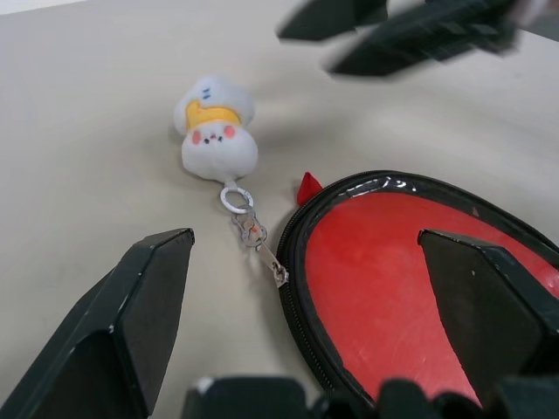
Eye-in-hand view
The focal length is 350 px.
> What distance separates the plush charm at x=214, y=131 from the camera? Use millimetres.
Somewhere near 212 millimetres.
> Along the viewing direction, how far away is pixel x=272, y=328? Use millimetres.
Somewhere near 171 millimetres.
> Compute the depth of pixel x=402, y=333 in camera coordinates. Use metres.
Roughly 0.173 metres from the viewpoint.
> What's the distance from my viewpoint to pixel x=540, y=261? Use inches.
I'd estimate 8.5 inches.
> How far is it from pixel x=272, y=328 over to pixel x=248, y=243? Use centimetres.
I get 5.2 centimetres.
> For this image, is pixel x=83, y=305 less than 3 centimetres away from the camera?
No
